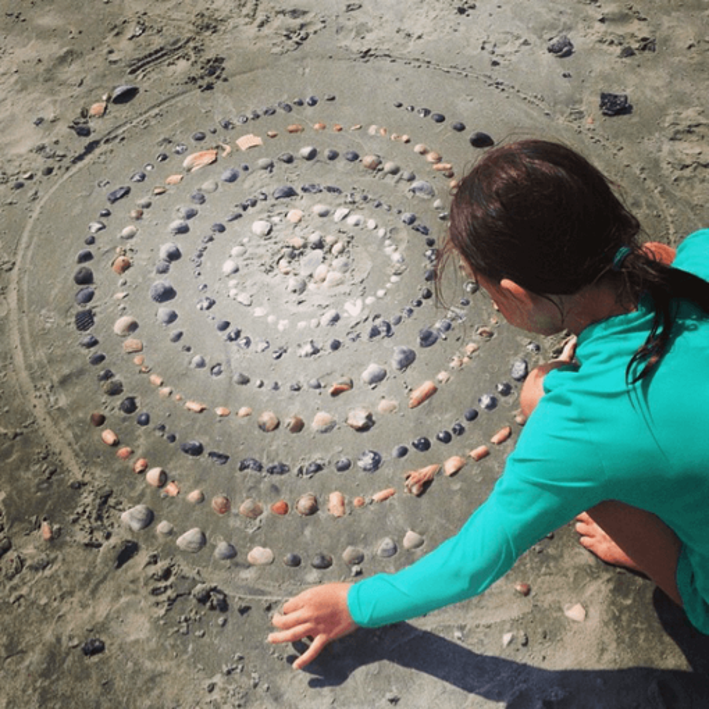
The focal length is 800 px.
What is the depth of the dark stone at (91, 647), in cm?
246.7
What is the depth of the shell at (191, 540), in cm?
263.3
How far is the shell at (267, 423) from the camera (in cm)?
286.7
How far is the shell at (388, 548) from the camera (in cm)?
256.4
